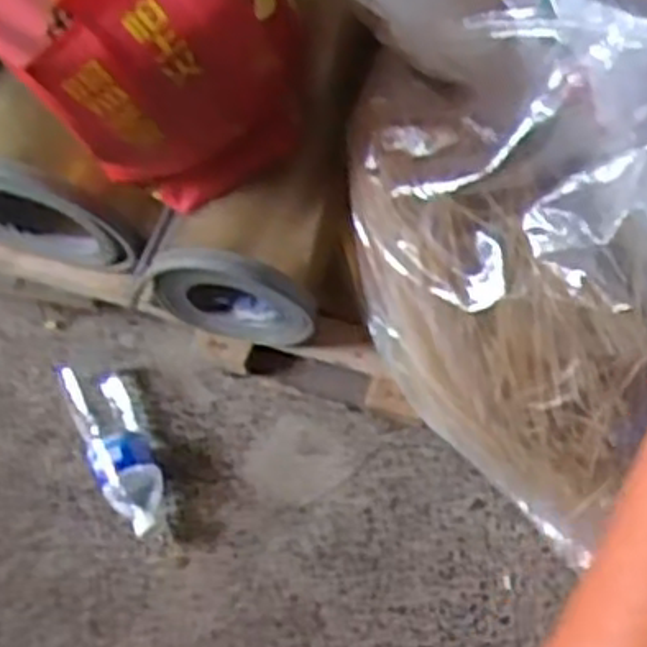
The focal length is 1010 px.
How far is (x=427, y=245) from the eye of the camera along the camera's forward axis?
90.2cm

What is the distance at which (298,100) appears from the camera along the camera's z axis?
1.04 metres

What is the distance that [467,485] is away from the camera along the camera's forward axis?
1132 mm

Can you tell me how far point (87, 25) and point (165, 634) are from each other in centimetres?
64.9

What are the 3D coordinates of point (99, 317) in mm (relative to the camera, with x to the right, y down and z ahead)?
(-282, -8, 1289)

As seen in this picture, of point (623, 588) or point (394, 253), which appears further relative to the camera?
point (394, 253)

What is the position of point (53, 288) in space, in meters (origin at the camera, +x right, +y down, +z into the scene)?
(-0.331, -0.044, 1.256)

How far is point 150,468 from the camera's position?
116.1 centimetres

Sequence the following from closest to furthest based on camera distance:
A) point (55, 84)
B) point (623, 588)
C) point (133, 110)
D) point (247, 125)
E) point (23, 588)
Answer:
point (623, 588) < point (55, 84) < point (133, 110) < point (247, 125) < point (23, 588)

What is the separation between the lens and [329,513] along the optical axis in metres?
1.14

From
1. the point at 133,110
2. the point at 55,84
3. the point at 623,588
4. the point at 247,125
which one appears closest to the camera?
the point at 623,588

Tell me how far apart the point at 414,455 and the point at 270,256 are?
0.28 m

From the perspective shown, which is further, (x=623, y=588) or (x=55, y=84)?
(x=55, y=84)

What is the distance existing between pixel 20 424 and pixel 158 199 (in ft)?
1.13

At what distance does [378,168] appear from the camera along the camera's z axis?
0.94m

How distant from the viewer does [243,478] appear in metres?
1.17

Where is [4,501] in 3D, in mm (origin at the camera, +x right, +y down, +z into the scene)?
(-372, 207, 1213)

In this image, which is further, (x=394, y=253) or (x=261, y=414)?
(x=261, y=414)

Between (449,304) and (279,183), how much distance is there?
0.29m

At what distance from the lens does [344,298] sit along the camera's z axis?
48.16 inches

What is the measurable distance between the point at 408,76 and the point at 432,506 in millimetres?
472

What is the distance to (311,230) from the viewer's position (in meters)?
1.12

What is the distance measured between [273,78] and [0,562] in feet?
2.06
